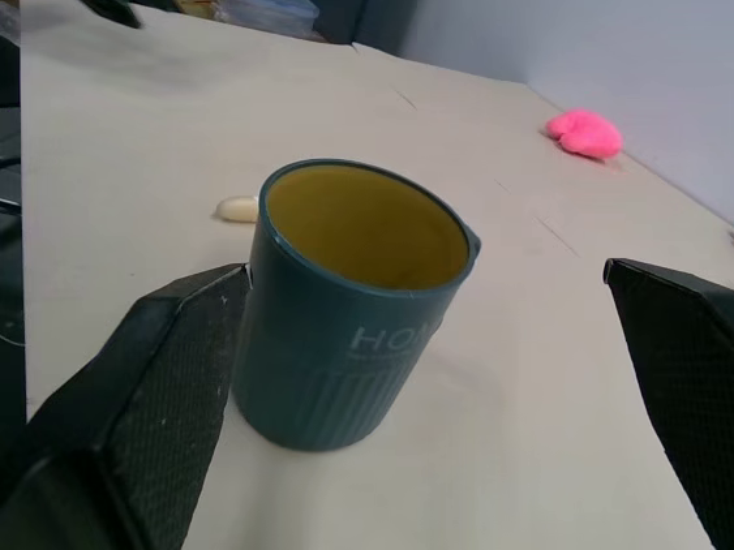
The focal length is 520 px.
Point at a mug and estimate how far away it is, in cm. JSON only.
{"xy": [357, 322], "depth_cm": 15.6}
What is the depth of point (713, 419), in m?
0.069
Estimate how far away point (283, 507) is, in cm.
18.2
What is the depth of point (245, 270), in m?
0.102
